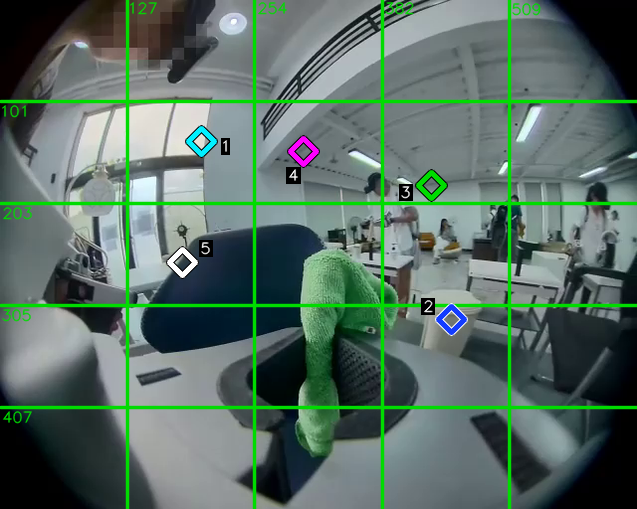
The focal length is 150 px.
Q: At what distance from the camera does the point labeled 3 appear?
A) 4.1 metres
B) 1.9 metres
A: A) 4.1 metres
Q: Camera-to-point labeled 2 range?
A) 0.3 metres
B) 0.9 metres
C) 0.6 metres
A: C) 0.6 metres
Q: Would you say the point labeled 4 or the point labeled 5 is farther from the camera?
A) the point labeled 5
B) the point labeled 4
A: B) the point labeled 4
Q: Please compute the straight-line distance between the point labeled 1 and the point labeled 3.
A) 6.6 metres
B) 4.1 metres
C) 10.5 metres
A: A) 6.6 metres
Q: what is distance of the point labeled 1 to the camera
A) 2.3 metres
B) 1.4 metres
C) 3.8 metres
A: A) 2.3 metres
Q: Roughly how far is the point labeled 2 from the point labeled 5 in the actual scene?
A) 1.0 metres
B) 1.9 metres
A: A) 1.0 metres
